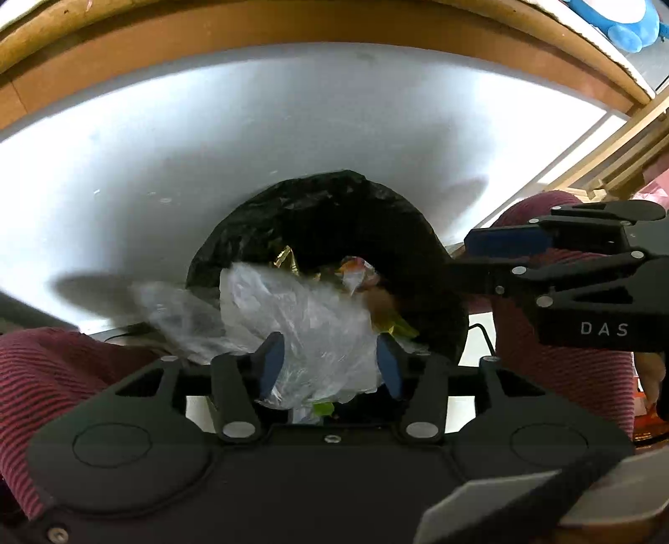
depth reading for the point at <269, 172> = 29.6 centimetres
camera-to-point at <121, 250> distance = 31.8 centimetres
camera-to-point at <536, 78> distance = 24.4 centimetres
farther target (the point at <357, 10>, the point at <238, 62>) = the point at <238, 62>
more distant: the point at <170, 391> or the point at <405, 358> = the point at <405, 358>
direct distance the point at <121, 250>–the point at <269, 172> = 20.8 centimetres
